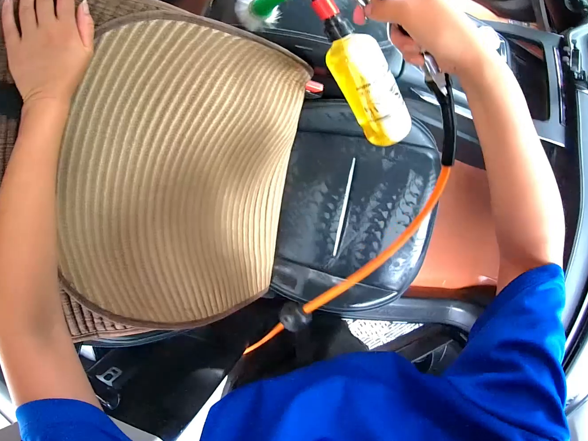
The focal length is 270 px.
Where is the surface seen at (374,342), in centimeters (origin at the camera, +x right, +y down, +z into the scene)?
(49.2, 76.2, 152.4)

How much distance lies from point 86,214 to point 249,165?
0.312m

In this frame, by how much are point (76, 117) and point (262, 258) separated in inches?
18.38

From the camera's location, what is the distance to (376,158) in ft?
1.946

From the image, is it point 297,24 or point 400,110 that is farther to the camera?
point 297,24

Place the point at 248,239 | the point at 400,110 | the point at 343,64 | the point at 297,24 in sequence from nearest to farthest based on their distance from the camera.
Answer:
the point at 343,64
the point at 400,110
the point at 297,24
the point at 248,239

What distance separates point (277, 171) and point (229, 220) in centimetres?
14.9

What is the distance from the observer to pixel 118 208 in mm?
331

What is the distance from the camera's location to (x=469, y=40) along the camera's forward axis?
0.132 metres

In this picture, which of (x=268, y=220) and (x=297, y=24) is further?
(x=268, y=220)

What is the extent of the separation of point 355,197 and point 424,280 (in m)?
0.676

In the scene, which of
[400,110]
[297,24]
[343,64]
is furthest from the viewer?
[297,24]

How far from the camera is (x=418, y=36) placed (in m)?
0.155

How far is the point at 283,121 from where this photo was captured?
0.486 m

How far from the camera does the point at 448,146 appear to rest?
249 mm

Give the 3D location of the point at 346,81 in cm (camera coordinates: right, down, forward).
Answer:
(6.3, -16.4, 29.2)

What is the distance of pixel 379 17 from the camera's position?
0.171 meters

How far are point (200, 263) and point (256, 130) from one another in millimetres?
254

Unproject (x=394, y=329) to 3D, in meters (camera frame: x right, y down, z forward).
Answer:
(0.606, 0.673, 1.488)

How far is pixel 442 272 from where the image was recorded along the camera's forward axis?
1.023m

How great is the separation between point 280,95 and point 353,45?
8.10 inches

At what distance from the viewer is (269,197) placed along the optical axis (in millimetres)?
598
